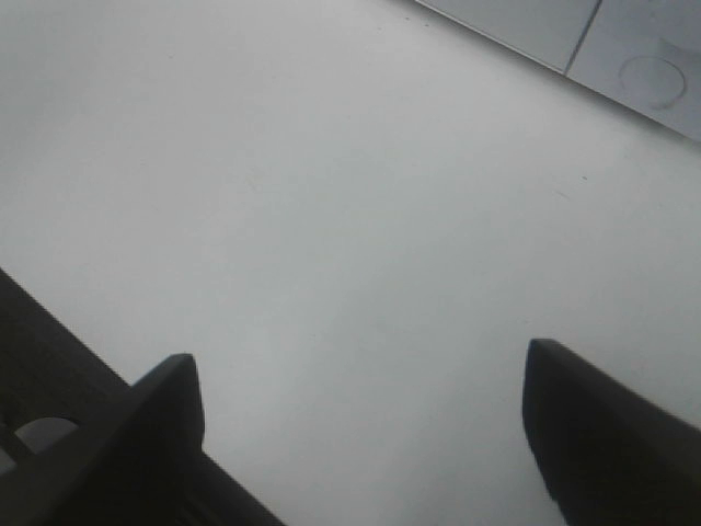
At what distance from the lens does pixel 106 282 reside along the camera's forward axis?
0.34 meters

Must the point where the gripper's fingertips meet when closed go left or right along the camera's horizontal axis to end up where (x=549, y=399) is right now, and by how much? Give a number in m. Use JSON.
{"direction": "right", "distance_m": 0.038}

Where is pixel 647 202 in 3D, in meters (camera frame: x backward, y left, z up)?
(-0.334, -0.179, 0.025)

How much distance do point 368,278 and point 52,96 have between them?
26.7 centimetres

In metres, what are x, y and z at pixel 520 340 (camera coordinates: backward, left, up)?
(-0.310, -0.095, -0.055)

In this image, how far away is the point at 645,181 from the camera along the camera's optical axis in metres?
0.34

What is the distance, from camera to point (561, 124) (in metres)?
0.35

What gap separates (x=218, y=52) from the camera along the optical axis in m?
0.40

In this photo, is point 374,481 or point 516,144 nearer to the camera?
point 374,481

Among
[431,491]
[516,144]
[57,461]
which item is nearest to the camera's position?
[57,461]

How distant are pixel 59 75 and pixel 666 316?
0.43 m

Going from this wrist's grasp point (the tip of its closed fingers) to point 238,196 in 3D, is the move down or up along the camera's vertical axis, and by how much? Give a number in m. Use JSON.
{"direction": "up", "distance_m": 0.061}

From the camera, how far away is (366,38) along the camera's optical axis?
38.9 centimetres

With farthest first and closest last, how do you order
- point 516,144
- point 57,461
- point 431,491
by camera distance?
point 516,144, point 431,491, point 57,461

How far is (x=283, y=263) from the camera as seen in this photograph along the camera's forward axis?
0.34m

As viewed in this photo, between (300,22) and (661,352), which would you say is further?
(300,22)

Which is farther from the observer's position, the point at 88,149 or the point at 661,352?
the point at 88,149

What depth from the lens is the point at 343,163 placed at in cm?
35.5

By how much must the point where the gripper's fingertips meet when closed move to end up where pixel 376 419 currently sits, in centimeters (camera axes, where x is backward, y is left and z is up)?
(-17.9, -1.3, -6.5)

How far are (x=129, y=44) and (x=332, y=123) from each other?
17.1 cm

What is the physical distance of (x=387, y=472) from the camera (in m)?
0.29

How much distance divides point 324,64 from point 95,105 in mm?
165

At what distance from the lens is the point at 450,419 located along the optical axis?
29.7cm

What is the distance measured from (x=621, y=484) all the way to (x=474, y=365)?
229mm

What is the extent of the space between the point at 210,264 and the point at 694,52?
28.5cm

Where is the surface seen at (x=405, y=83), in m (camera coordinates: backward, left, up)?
(-0.373, -0.037, 0.108)

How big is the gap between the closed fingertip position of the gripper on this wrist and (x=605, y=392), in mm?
50
